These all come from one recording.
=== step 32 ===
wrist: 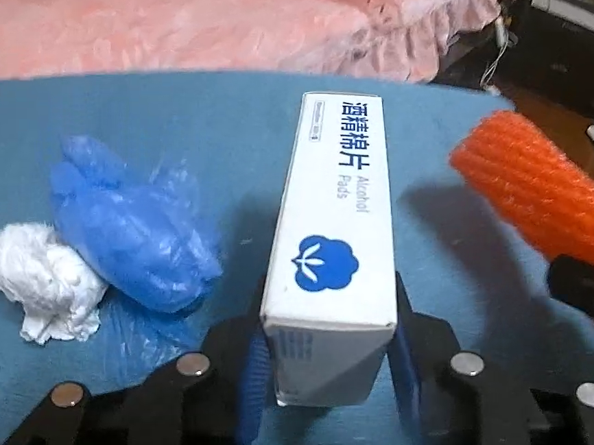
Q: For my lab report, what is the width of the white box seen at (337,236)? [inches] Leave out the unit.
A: 1.2
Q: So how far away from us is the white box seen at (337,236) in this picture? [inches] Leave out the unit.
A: 4.2
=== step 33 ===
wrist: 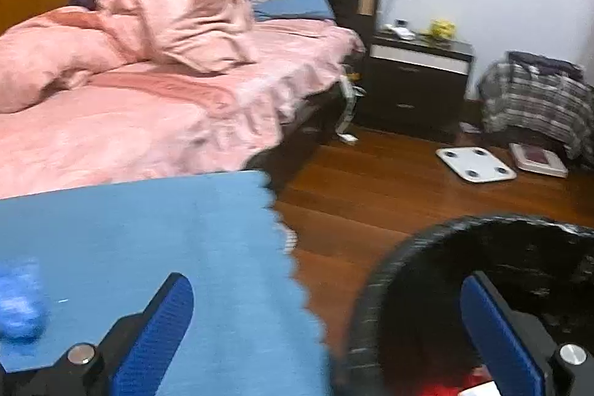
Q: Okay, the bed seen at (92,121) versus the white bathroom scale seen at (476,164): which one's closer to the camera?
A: bed
